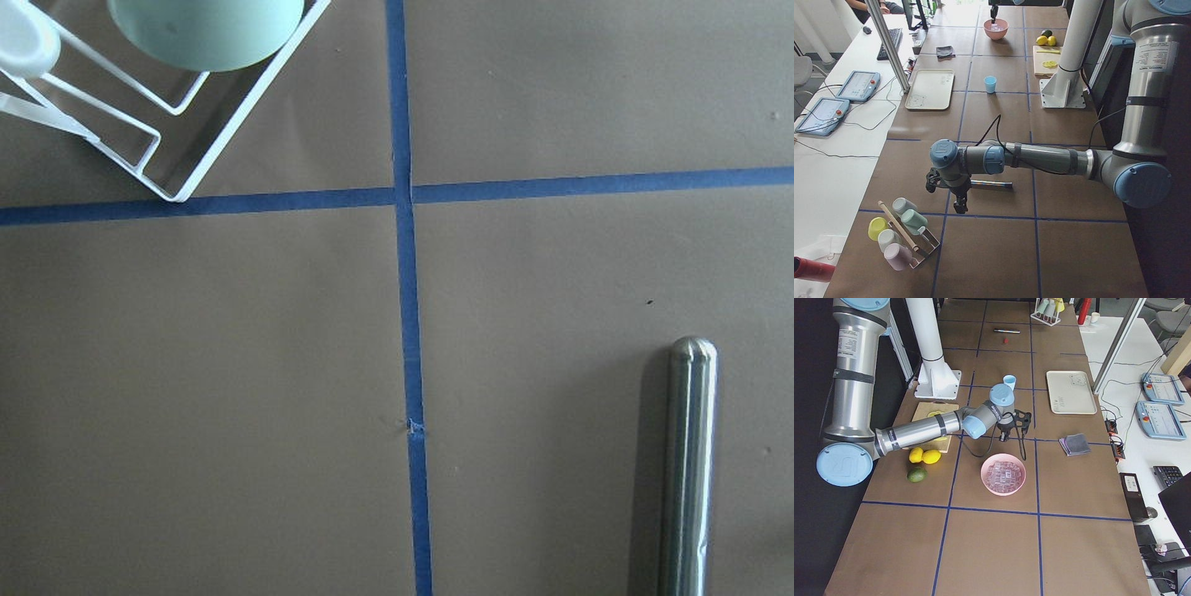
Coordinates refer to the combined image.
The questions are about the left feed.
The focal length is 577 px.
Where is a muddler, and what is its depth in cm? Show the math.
Pixel: (676, 473)
Opposite edges: (667, 466), (714, 467)
Size in pixels = sqrt((714 - 667)^2 + (467 - 466)^2) = 47 px
Physical size ≈ 2.6 cm
Distance = focal length * physical size / size in pixels = 577 * 2.6 / 47 = 31.9 cm
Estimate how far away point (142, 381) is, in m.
0.329
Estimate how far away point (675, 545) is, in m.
0.328
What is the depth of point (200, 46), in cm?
20.8
